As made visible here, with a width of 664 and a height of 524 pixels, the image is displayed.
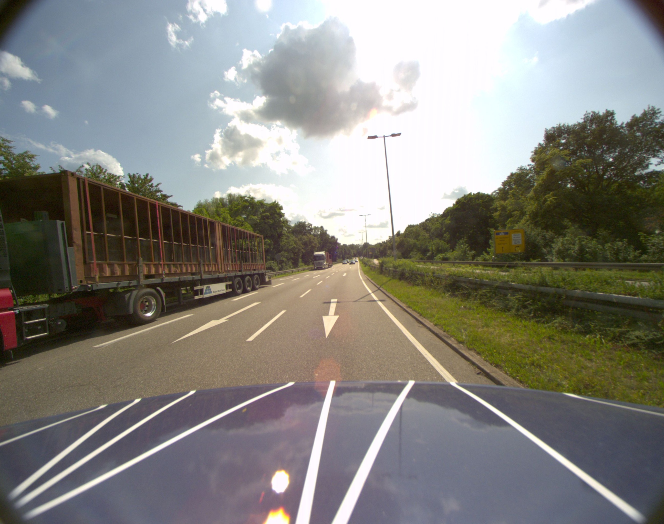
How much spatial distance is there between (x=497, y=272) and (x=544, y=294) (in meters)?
19.4

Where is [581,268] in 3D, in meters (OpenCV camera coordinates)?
(14.91, 0.26, 14.01)

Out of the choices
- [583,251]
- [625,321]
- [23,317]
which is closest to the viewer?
[625,321]

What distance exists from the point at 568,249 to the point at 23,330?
2780 centimetres

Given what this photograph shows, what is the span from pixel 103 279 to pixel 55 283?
972mm

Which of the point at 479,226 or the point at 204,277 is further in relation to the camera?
the point at 479,226

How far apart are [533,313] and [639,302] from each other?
1.48 m

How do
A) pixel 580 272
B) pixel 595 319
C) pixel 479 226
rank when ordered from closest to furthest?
pixel 595 319
pixel 580 272
pixel 479 226

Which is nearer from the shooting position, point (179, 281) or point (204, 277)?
point (179, 281)

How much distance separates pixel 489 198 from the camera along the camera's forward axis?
5538cm

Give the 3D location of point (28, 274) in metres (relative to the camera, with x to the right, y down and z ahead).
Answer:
(-6.32, 0.20, 4.84)

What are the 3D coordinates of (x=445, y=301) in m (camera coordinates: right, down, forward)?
(3.61, 1.20, 7.50)

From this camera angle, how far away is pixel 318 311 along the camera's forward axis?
807 cm

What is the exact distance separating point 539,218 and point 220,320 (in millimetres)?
31949

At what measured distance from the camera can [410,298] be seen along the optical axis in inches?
338

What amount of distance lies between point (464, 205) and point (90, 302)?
222ft

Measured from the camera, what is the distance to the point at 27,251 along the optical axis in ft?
15.7

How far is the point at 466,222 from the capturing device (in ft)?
210

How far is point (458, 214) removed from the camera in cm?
5932

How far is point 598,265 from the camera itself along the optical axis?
1309 cm

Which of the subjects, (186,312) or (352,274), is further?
(352,274)

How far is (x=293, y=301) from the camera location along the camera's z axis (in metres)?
10.4

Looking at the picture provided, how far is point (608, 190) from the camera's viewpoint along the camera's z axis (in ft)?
90.5
